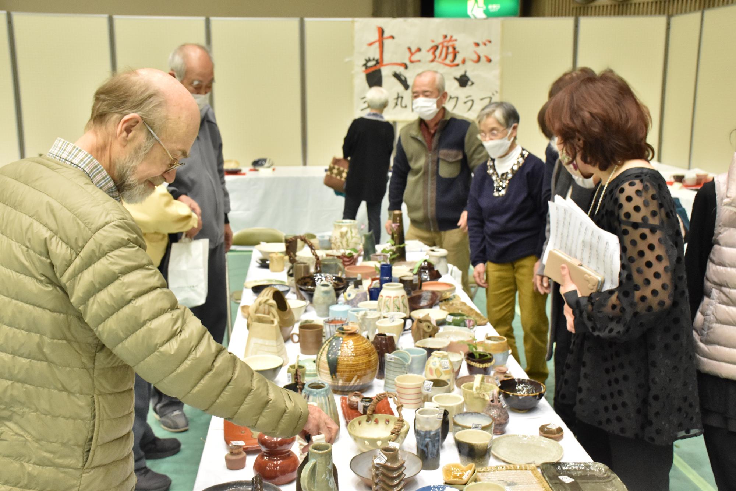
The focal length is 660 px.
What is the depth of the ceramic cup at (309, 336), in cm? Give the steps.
Endpoints: (307, 322), (307, 355)
Actual span ~ 11.0 cm
Apparent span = 355 - 322 = 33 px
Depth = focal length * actual span / apparent span = 660 * 11.0 / 33 = 220.0 cm
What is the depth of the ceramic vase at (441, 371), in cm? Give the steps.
Endpoints: (449, 356), (449, 392)
Actual span ~ 10.3 cm
Apparent span = 392 - 356 = 36 px
Depth = focal length * actual span / apparent span = 660 * 10.3 / 36 = 188.8 cm
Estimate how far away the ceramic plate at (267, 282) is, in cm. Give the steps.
Endpoints: (244, 285), (285, 281)
Actual span ~ 19.7 cm
Apparent span = sqrt((285 - 244)**2 + (285 - 281)**2) = 41 px
Depth = focal length * actual span / apparent span = 660 * 19.7 / 41 = 317.1 cm
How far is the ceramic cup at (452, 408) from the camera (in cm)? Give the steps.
Endpoints: (450, 393), (450, 431)
Actual span ~ 10.3 cm
Apparent span = 431 - 393 = 38 px
Depth = focal length * actual span / apparent span = 660 * 10.3 / 38 = 178.9 cm
